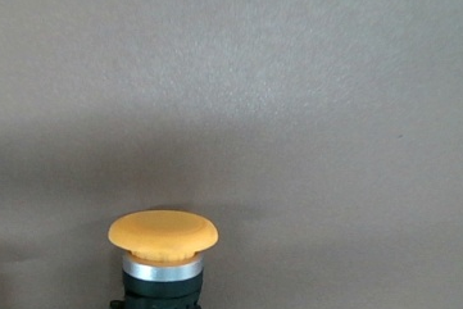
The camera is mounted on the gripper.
Prompt: real length of the yellow button @ (153,235)? No need to be exact.
Response: 4 cm

